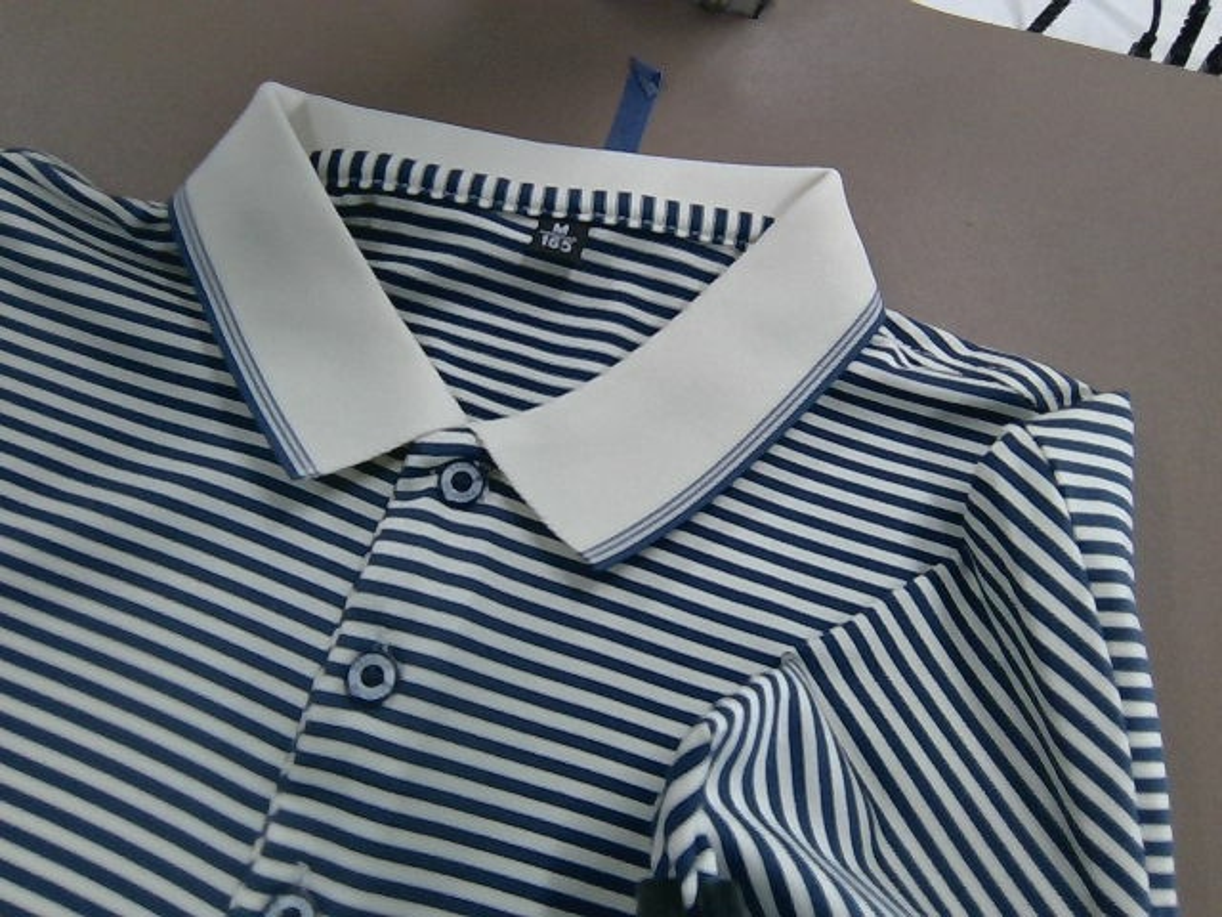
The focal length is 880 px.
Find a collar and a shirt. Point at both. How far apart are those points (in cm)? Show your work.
Collar: pixel (617, 459), depth: about 21.8 cm
Shirt: pixel (506, 533), depth: about 21.1 cm
Offset across the image: about 3.2 cm
Depth offset = 21.8 - 21.1 = 0.7 cm
Straight-line distance = sqrt(offset across the image^2 + depth offset^2) = sqrt(3.2^2 + 0.7^2) = 3.3 cm
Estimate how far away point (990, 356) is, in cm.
23.8
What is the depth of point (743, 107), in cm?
27.4
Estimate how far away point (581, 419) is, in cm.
22.3
